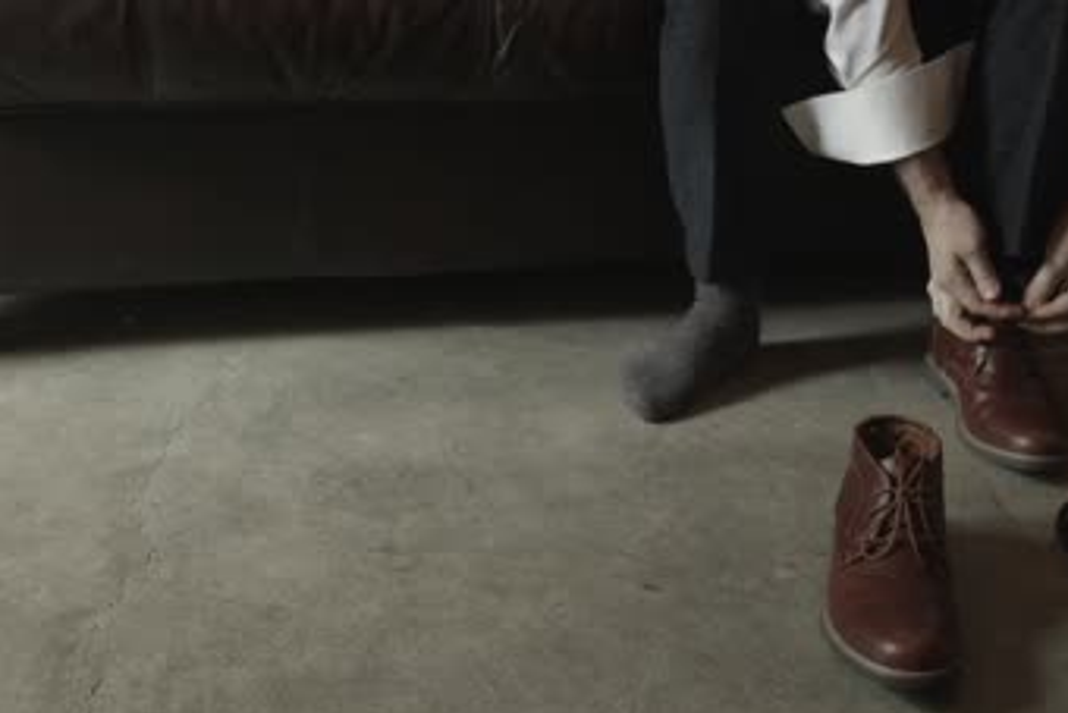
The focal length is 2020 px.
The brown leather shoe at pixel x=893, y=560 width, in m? approx. 0.09 m
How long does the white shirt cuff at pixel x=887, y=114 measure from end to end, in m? approx. 0.15 m
